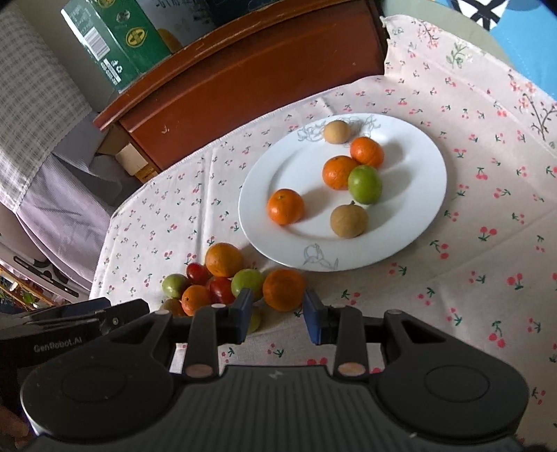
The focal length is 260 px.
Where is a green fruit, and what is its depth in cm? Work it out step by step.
Position in the image: (365, 184)
Opposite edges: (364, 164), (364, 205)
Size in pixels = 205 − 164 = 41 px
Real size ≈ 3.3 cm
Depth = focal length × real size ÷ size in pixels = 260 × 3.3 ÷ 41 = 20.9 cm
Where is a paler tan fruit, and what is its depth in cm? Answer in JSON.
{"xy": [336, 131], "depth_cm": 25.7}
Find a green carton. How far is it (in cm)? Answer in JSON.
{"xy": [115, 45], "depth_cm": 24.0}
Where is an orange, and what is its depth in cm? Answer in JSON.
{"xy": [284, 289], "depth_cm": 17.8}
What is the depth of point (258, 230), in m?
0.236
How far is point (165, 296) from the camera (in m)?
0.258
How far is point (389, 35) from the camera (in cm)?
26.3
